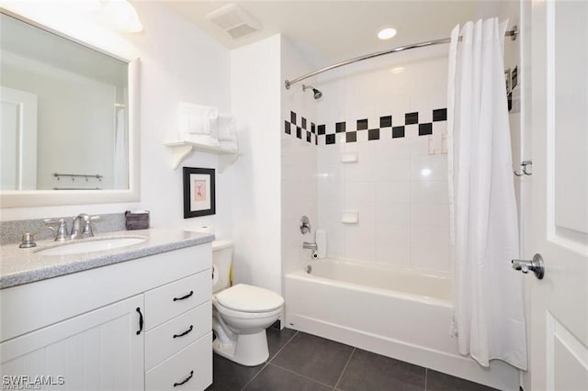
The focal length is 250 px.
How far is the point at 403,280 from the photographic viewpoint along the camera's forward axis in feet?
7.27

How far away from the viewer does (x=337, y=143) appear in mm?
2574

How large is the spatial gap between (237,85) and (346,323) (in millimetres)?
2139

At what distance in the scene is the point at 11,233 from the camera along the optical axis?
1.07 m

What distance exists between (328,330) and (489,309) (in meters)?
1.05

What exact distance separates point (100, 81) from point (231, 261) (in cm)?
142

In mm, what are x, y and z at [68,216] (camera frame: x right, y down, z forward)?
(-1127, 103, 1252)

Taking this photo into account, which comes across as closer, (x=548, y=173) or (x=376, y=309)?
(x=548, y=173)

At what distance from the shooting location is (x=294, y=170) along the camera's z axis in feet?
7.33

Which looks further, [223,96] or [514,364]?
[223,96]

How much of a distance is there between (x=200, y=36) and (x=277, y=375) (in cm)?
246

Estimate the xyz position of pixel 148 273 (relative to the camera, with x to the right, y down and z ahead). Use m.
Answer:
(-0.60, 0.32, 1.03)

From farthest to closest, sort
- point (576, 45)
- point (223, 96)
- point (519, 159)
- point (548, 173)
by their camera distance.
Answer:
point (223, 96) → point (519, 159) → point (548, 173) → point (576, 45)

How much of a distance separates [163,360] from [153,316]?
226 mm

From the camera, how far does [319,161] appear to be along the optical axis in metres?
2.68

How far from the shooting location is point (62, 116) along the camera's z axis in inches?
49.4

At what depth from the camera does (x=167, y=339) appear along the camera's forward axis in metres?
1.12

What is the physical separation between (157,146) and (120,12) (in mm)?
727

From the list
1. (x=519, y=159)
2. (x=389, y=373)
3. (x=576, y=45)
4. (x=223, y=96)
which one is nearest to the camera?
(x=576, y=45)

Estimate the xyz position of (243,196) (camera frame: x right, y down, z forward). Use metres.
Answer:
(-0.44, 0.01, 2.19)

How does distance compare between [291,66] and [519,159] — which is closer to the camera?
[519,159]

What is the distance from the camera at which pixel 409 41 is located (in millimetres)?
2176

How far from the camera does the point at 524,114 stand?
46.9 inches
